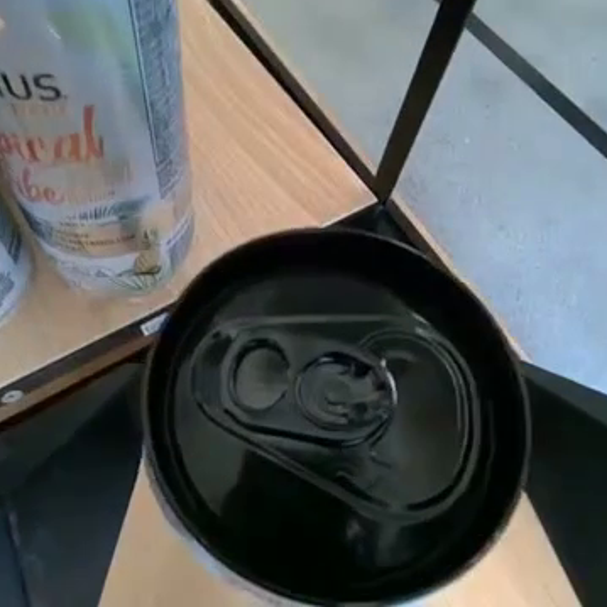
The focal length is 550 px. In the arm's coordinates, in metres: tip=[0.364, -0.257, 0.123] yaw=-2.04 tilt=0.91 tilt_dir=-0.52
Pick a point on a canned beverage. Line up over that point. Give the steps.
Canned beverage: at (335, 404)
Going straight down, the gripper lands at: (316, 395)
Gap right in the picture ≈ 0.002 m
Gap up in the picture ≈ -0.006 m
Picture right, in the arm's axes = (cos(yaw), sin(yaw)) = (cos(-2.04), sin(-2.04)) = (-0.452, -0.892)
Picture up, in the arm's axes = (-sin(yaw), cos(yaw)) = (0.892, -0.452)
Move = gap right · picture right + gap up · picture up = 0.002 · (-0.452, -0.892) + (-0.006) · (0.892, -0.452) = (-0.006, 0.001) m
Target = tip + move = (0.364, -0.257) + (-0.006, 0.001) = (0.358, -0.256) m
Length of the move = √((-0.006)² + 0.001²) = 0.006 m
Lined up before moving (within 0.02 m)? 0.006 < 0.02, so yes
